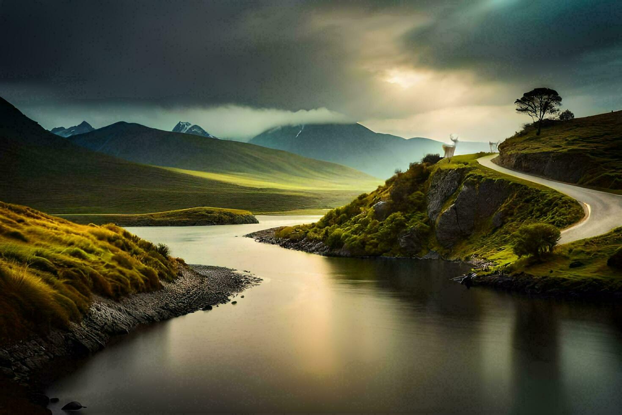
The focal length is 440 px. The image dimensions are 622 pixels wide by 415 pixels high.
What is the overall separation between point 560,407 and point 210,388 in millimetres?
12432

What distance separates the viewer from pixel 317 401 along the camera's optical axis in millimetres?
15625

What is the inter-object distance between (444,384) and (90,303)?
17471 millimetres

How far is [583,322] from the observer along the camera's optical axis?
2456 centimetres

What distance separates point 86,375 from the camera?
17.7 metres

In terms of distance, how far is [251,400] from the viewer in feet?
51.8

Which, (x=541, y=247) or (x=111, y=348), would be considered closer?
(x=111, y=348)

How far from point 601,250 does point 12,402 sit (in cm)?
3612

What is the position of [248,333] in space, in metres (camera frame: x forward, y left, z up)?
(24.05, 3.40, -6.83)

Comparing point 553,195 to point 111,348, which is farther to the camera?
point 553,195

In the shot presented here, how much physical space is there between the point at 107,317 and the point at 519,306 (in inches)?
981

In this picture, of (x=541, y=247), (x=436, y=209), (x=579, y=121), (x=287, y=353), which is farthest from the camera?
(x=579, y=121)

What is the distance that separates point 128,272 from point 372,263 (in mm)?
30945

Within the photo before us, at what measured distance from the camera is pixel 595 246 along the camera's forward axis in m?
33.3

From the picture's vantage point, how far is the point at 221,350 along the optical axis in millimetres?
21188

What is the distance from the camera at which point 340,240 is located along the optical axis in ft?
205

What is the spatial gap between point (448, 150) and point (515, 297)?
44.2 metres

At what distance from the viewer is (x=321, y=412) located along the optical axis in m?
14.8

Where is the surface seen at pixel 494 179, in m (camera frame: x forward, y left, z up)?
(52.16, -21.72, 3.27)

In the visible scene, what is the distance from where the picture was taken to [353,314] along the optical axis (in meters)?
28.7

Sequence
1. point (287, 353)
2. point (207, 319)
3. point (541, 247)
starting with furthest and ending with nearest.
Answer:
1. point (541, 247)
2. point (207, 319)
3. point (287, 353)

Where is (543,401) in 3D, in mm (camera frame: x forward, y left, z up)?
(15430, -8143, -6782)

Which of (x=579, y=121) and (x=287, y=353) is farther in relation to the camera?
(x=579, y=121)
